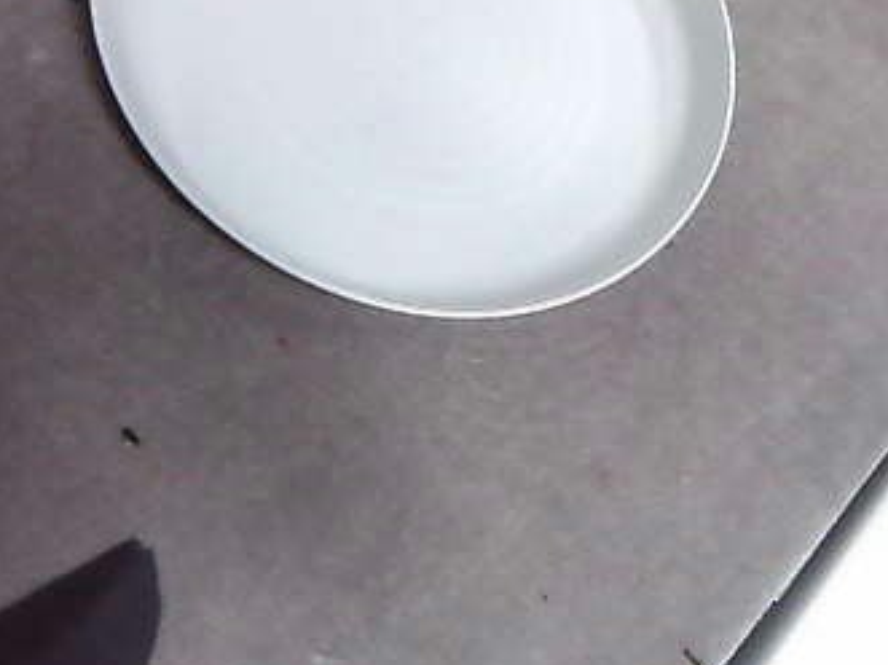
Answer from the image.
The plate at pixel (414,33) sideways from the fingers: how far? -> I'd say 60 millimeters to the left.
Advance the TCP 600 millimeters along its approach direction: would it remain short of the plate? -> no
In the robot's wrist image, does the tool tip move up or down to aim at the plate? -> Shift up, then it points at the plate.
